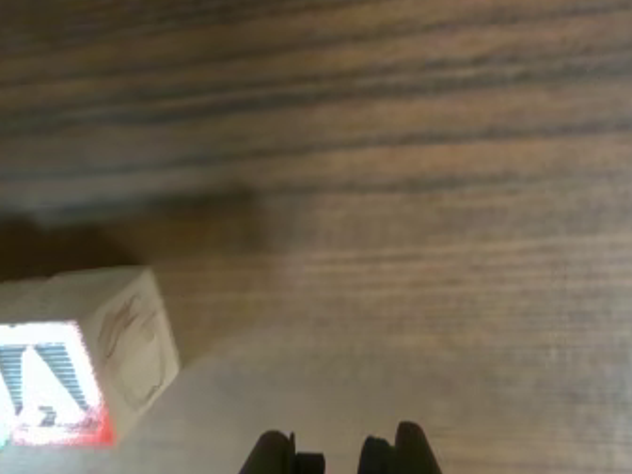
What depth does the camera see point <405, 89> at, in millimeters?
120 millimeters

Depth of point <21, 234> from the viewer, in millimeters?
158 millimeters

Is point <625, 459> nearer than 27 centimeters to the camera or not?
yes

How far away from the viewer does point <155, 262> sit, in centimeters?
15.0 centimeters

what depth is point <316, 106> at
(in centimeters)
12.6 centimeters

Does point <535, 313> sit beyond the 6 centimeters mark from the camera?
yes

